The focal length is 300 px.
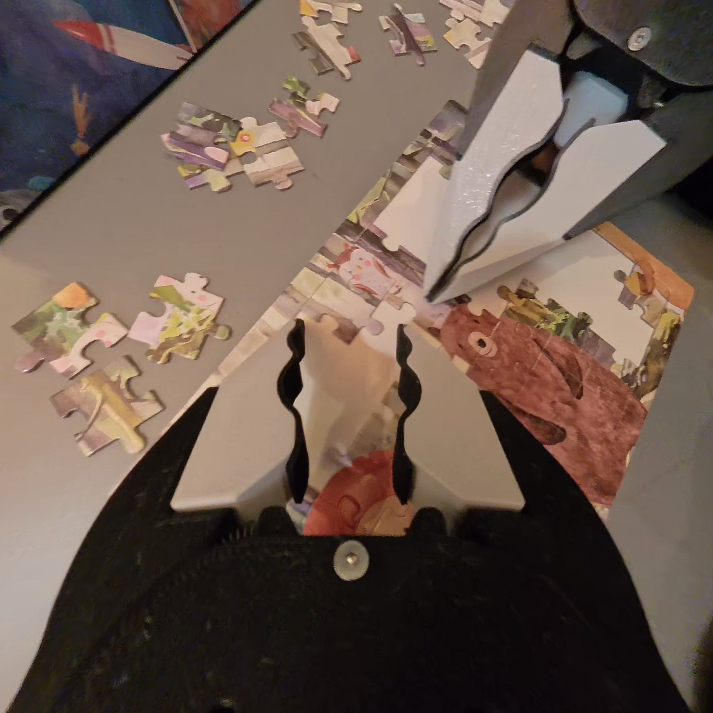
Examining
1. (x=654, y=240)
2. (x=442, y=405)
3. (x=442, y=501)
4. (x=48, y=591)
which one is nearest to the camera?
(x=442, y=501)

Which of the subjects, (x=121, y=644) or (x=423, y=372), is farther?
(x=423, y=372)

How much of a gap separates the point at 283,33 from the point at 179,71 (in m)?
0.070

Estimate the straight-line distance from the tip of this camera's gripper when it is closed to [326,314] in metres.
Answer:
0.020

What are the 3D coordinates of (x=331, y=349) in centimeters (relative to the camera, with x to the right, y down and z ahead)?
(-1.3, -0.4, 15.7)

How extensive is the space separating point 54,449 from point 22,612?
0.199 feet

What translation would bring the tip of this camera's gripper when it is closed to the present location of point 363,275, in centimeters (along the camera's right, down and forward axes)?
(0.4, -3.1, 1.6)

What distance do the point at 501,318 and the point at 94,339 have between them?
0.698 ft

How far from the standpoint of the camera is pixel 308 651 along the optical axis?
0.041 metres

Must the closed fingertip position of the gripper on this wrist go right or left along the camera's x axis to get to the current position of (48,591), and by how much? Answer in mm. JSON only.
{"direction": "left", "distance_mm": 122}

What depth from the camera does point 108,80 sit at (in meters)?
0.145

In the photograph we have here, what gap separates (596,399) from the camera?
0.180 meters

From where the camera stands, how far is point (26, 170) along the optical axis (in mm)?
134

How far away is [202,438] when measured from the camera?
3.01 inches

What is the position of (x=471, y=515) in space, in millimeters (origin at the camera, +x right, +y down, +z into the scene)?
(24, 33, 62)

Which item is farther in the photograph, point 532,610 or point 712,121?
point 712,121

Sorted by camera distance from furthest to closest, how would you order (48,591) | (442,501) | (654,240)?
(654,240) > (48,591) > (442,501)

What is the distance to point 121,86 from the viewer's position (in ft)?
0.491

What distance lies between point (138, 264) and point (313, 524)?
0.498 feet

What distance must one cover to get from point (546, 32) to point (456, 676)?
0.186m

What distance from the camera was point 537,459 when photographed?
72 mm

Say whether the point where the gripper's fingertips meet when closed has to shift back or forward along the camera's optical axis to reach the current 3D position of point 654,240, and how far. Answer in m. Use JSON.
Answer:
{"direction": "forward", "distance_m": 0.061}

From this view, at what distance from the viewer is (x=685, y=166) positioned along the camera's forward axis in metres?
0.107

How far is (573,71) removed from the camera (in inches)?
4.76

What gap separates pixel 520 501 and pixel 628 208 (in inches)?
4.94

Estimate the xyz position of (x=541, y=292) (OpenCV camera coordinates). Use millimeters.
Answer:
(116, -40, 188)

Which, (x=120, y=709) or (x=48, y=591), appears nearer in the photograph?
(x=120, y=709)
